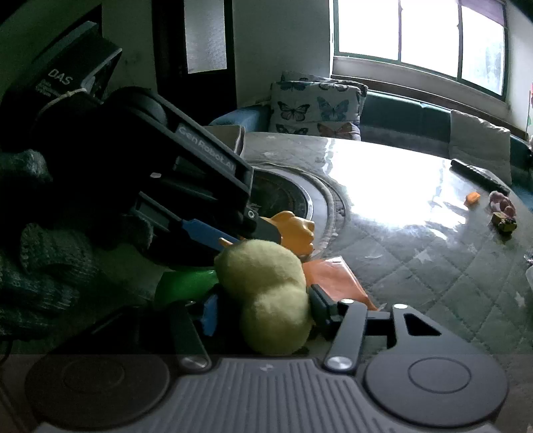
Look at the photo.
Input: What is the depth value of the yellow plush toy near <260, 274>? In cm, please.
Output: approx. 11.9 cm
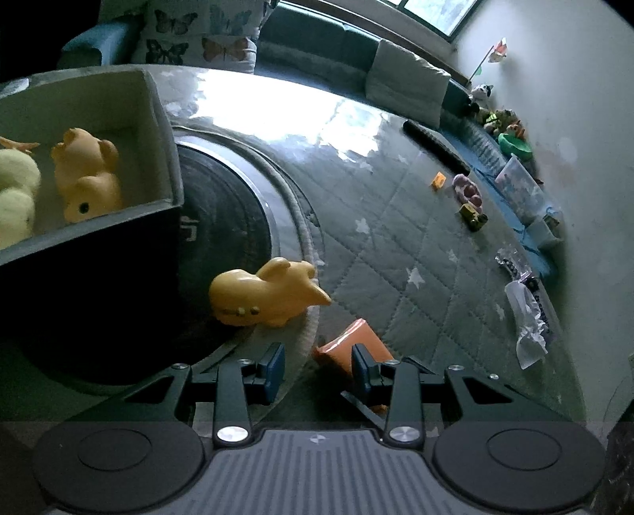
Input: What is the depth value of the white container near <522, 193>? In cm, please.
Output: approx. 143.2 cm
